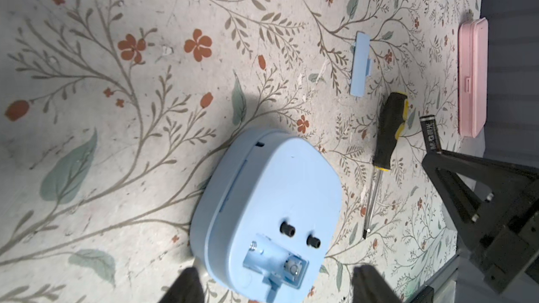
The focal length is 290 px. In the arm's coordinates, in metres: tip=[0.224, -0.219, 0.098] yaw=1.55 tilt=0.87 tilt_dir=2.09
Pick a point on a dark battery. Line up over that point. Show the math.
Dark battery: at (429, 134)
Going straight down, the gripper lands at: (164, 212)
Offset right in the picture ≈ 0.231 m
Offset up in the picture ≈ 0.024 m
Picture right, in the arm's axes = (cos(yaw), sin(yaw)) = (cos(1.55), sin(1.55)) = (0.021, 1.000)
Picture up, in the arm's axes = (-sin(yaw), cos(yaw)) = (-1.000, 0.021)
Move = offset right · picture right + offset up · picture up = 0.231 · (0.021, 1.000) + 0.024 · (-1.000, 0.021) = (-0.019, 0.232) m
Target = tip + move = (0.224, -0.219) + (-0.019, 0.232) = (0.205, 0.013) m
Distance to move = √((-0.019)² + 0.232²) = 0.233 m
Lined up to begin with (within 0.02 m)? 0.233 ≥ 0.02, so no
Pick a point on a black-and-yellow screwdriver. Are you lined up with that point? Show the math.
Black-and-yellow screwdriver: at (389, 132)
Going straight down, the gripper lands at: (164, 212)
Offset right in the picture ≈ 0.233 m
Offset up in the picture ≈ 0.022 m
Picture right, in the arm's axes = (cos(yaw), sin(yaw)) = (cos(1.55), sin(1.55)) = (0.021, 1.000)
Picture up, in the arm's axes = (-sin(yaw), cos(yaw)) = (-1.000, 0.021)
Move = offset right · picture right + offset up · picture up = 0.233 · (0.021, 1.000) + 0.022 · (-1.000, 0.021) = (-0.017, 0.233) m
Target = tip + move = (0.224, -0.219) + (-0.017, 0.233) = (0.207, 0.014) m
Distance to move = √((-0.017)² + 0.233²) = 0.234 m
Lined up (within 0.02 m)? 0.234 ≥ 0.02, so no
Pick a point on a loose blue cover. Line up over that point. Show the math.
Loose blue cover: at (361, 64)
Going straight down, the gripper lands at: (164, 212)
Offset right in the picture ≈ 0.195 m
Offset up in the picture ≈ 0.086 m
Picture right, in the arm's axes = (cos(yaw), sin(yaw)) = (cos(1.55), sin(1.55)) = (0.021, 1.000)
Picture up, in the arm's axes = (-sin(yaw), cos(yaw)) = (-1.000, 0.021)
Move = offset right · picture right + offset up · picture up = 0.195 · (0.021, 1.000) + 0.086 · (-1.000, 0.021) = (-0.082, 0.197) m
Target = tip + move = (0.224, -0.219) + (-0.082, 0.197) = (0.142, -0.022) m
Distance to move = √((-0.082)² + 0.197²) = 0.213 m
Lined up to begin with (within 0.02 m)? 0.213 ≥ 0.02, so no
